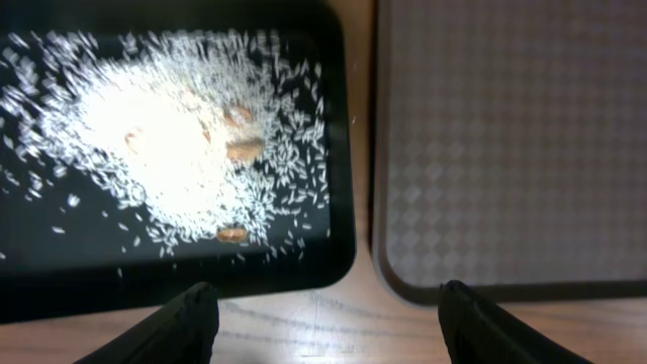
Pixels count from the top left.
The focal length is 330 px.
The black tray seen at (x=75, y=286) lies roughly 212 millimetres from the fingertips.
